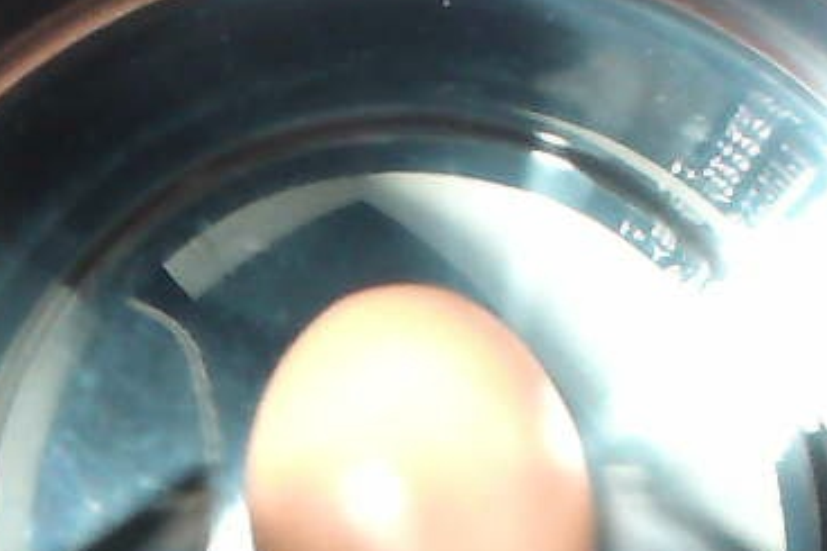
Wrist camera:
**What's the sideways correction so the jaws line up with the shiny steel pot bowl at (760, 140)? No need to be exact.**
right by 5 cm

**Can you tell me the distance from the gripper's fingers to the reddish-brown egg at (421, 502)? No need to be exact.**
roughly 2 cm

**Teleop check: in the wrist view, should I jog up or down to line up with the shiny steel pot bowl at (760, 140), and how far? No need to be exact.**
up by 4 cm

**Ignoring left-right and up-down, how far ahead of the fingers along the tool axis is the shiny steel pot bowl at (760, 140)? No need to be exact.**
roughly 4 cm

